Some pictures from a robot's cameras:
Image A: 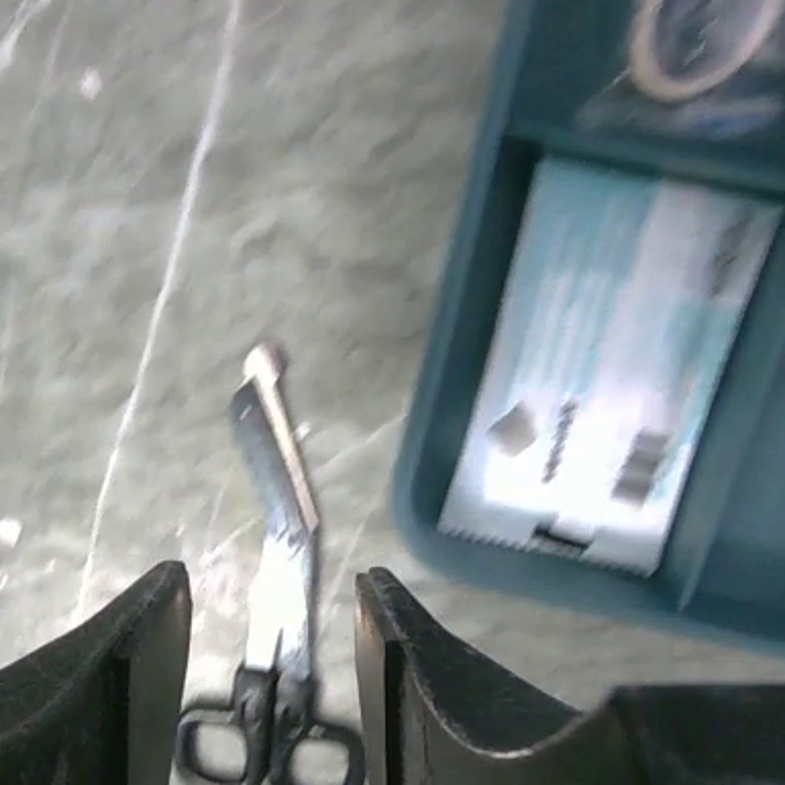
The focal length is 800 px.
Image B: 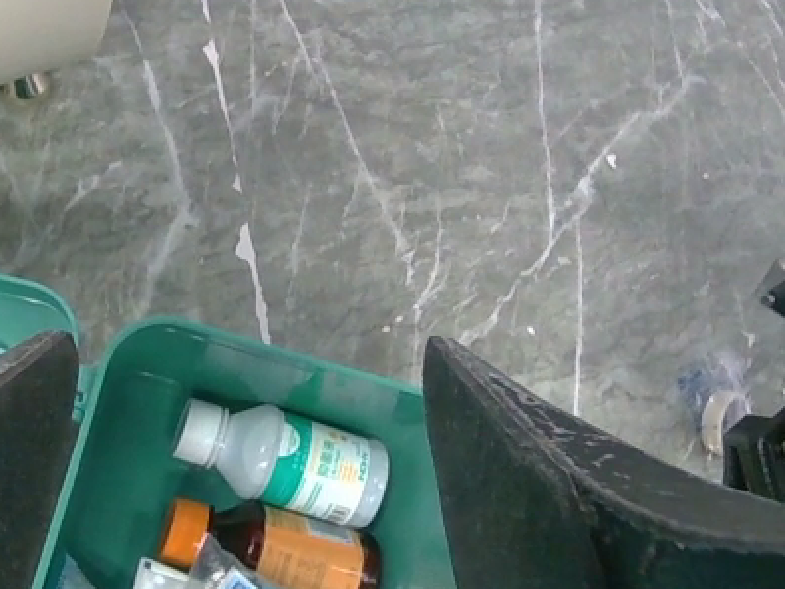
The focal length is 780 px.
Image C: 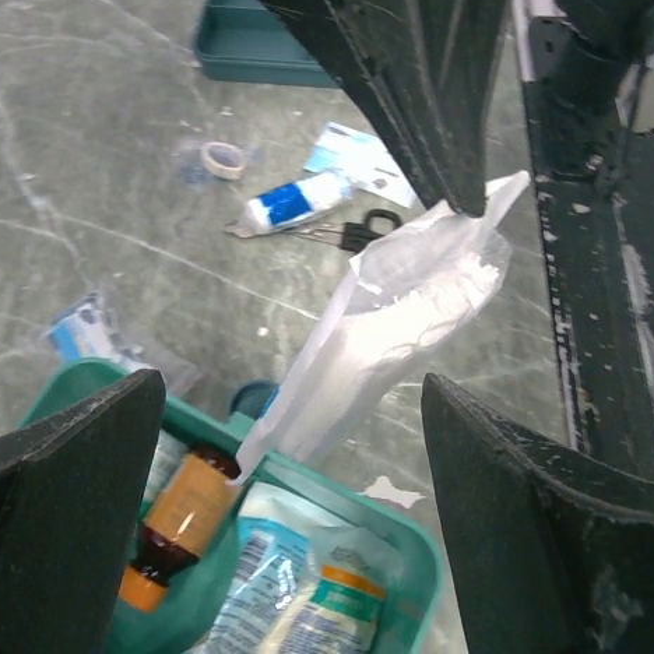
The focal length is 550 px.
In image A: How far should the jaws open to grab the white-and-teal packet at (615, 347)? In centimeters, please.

5.9 cm.

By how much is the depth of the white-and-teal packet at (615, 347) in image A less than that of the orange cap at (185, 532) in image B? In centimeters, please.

14.0 cm.

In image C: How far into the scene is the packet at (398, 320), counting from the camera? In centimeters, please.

14.5 cm.

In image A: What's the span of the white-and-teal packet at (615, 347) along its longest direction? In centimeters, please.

9.8 cm.

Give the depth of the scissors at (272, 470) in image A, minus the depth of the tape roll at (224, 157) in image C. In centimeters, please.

-24.7 cm.

